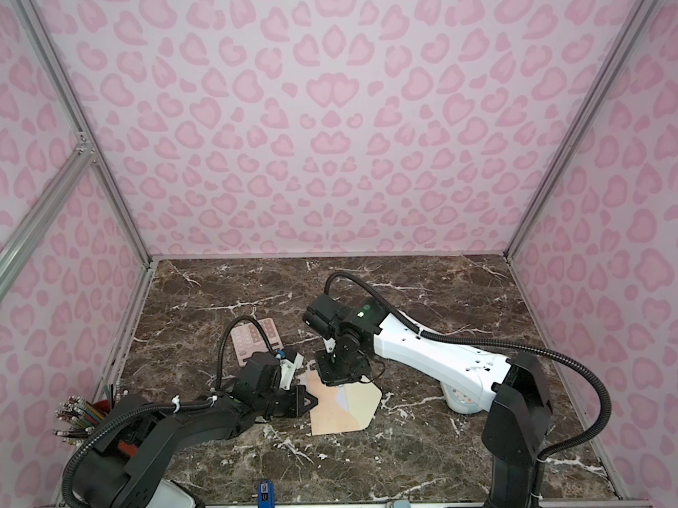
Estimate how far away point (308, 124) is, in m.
0.95
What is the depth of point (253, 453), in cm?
84.6
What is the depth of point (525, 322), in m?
1.07
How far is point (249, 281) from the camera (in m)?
1.17
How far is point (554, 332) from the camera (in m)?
1.08
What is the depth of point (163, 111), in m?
0.92
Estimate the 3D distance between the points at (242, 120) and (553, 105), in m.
0.74
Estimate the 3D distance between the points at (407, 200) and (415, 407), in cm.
57.9
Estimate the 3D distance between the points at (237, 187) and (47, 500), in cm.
85.8
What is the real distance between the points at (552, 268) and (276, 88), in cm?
88.4
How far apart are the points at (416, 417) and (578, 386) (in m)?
0.45
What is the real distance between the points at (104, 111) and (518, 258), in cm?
125.9
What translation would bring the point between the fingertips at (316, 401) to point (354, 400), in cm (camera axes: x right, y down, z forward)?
9.0, 0.8, 3.9
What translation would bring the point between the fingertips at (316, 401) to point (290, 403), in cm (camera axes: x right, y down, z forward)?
-5.6, -2.2, -8.4
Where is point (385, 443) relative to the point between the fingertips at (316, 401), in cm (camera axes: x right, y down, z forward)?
15.3, 8.6, -2.2
